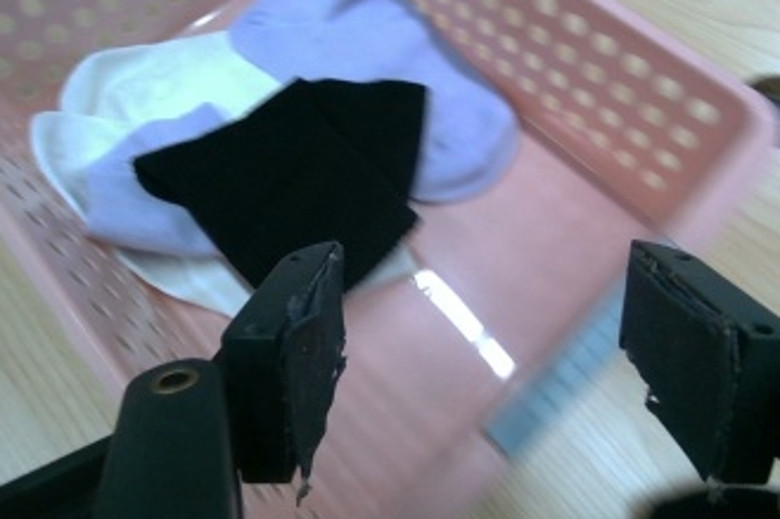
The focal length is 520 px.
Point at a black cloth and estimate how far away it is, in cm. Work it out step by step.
Location: (288, 183)
Opposite edges: (141, 184), (411, 184)
Apparent size = 411 − 141 = 270 px
Actual size ≈ 11.9 cm
Distance from the camera = focal length × actual size / apparent size = 520 × 11.9 / 270 = 22.9 cm
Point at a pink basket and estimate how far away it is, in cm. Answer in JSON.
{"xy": [648, 143], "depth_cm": 21.5}
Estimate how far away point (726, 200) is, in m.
0.16
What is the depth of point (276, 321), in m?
0.07
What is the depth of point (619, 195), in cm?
24.8
